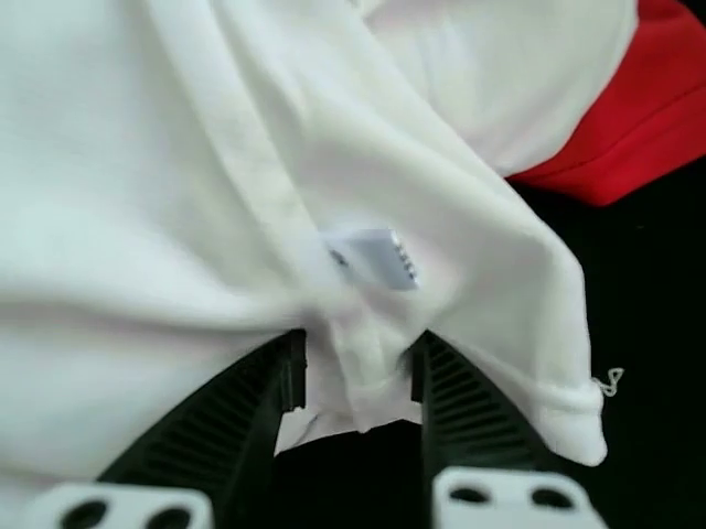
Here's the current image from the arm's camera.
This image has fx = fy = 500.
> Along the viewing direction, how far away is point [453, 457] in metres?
0.097 m
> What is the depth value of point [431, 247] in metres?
0.147 m
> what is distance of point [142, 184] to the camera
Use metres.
0.141 m
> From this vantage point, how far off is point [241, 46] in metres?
0.133 m
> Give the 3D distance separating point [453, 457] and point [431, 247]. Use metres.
0.066 m
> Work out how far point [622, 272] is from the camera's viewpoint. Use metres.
0.172 m
